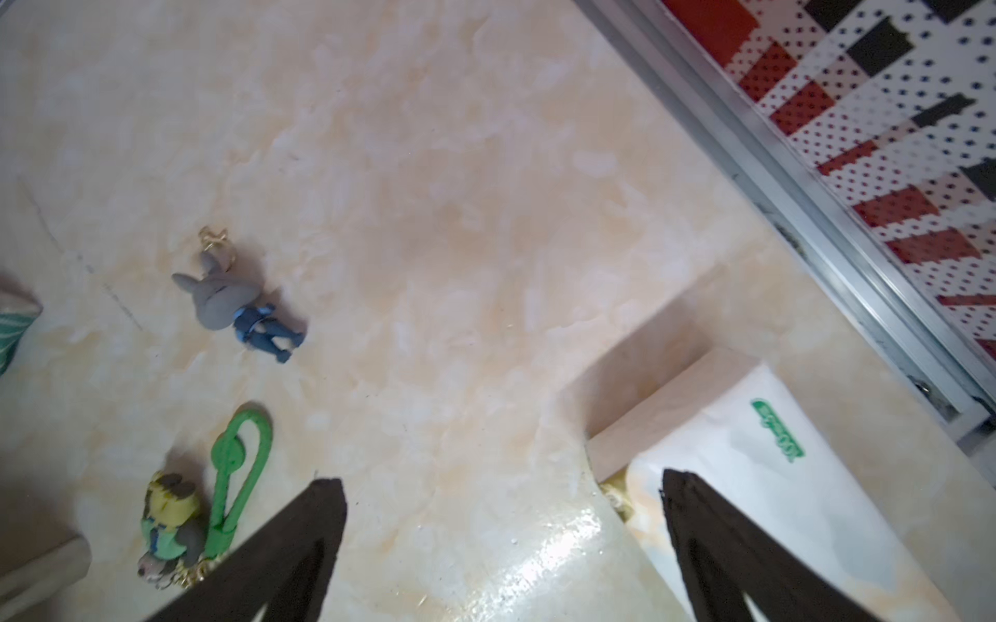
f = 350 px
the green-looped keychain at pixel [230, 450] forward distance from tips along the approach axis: 10.0 cm
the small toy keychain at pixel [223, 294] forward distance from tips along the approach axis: 12.1 cm
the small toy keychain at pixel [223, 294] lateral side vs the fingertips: left
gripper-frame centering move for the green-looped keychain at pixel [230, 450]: 17.9 cm to the left; 9.2 cm down
